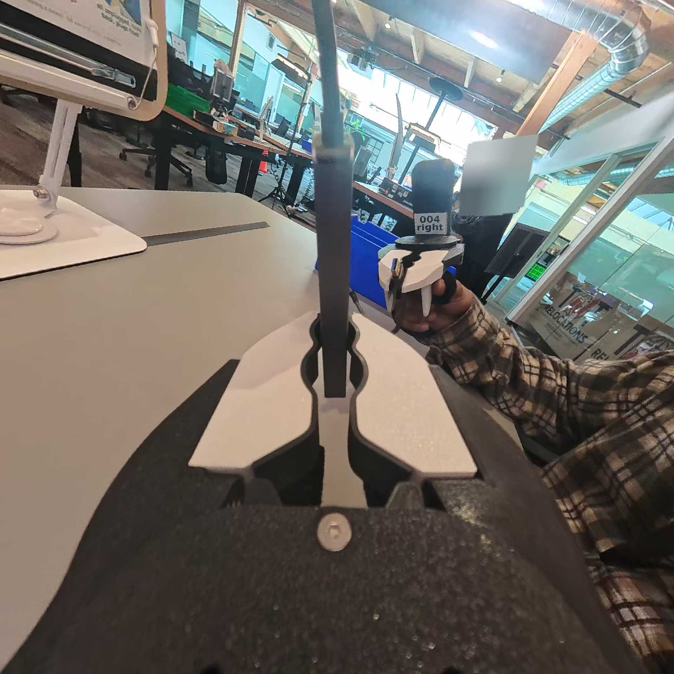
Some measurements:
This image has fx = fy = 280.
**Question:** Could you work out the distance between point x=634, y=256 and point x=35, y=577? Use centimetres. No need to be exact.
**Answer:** 439 cm

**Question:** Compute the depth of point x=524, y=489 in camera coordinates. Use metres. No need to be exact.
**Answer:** 0.06 m

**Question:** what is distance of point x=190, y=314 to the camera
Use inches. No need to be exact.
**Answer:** 12 in

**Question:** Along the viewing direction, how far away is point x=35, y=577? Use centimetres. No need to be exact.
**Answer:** 13 cm

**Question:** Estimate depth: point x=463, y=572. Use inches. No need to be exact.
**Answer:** 2 in

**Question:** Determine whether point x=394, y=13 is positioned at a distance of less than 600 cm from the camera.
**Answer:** yes

